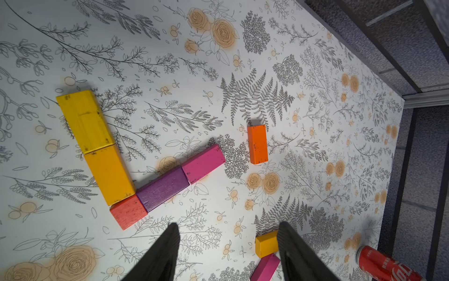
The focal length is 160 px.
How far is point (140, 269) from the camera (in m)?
0.062
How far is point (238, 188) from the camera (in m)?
0.269
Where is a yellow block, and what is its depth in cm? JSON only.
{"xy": [85, 120], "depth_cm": 16.8}
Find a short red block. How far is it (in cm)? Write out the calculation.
Pixel: (128, 212)
Edge pixels: (121, 201), (136, 222)
Span in pixels = sqrt((136 - 121)**2 + (222 - 201)**2) = 26 px
Real span ~ 3.0 cm
Distance = focal length * real span / span in pixels = 160 * 3.0 / 26 = 18.5 cm
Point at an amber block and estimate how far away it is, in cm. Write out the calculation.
Pixel: (109, 175)
Edge pixels: (99, 149), (123, 199)
Span in pixels = sqrt((123 - 99)**2 + (199 - 149)**2) = 55 px
Real span ~ 6.0 cm
Distance = focal length * real span / span in pixels = 160 * 6.0 / 55 = 17.5 cm
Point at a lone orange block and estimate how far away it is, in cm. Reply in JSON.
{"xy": [257, 144], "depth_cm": 26.4}
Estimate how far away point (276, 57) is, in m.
0.288
